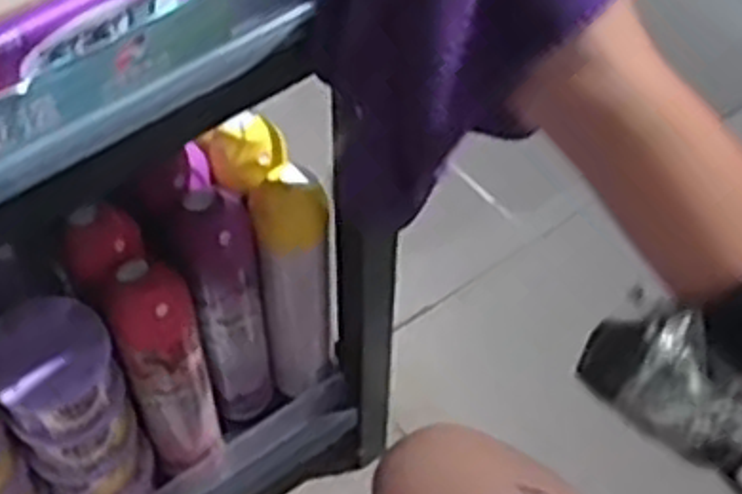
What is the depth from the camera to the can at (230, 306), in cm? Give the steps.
Edges: (201, 188), (254, 422)
Real span across the line of sight ~ 17.0 cm
Apparent span = sqrt((254 - 201)**2 + (422 - 188)**2) = 240 px
Focal length ~ 1060 px
Distance from the camera = focal length * real span / apparent span = 1060 * 17.0 / 240 = 75.1 cm
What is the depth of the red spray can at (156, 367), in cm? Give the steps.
Edges: (129, 260), (200, 463)
Real span across the line of sight ~ 14.5 cm
Apparent span = sqrt((200 - 129)**2 + (463 - 260)**2) = 215 px
Distance from the camera = focal length * real span / apparent span = 1060 * 14.5 / 215 = 71.5 cm
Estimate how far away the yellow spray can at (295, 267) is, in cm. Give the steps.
Edges: (280, 164), (315, 387)
Real span across the line of sight ~ 16.0 cm
Apparent span = sqrt((315 - 280)**2 + (387 - 164)**2) = 226 px
Distance from the camera = focal length * real span / apparent span = 1060 * 16.0 / 226 = 75.0 cm
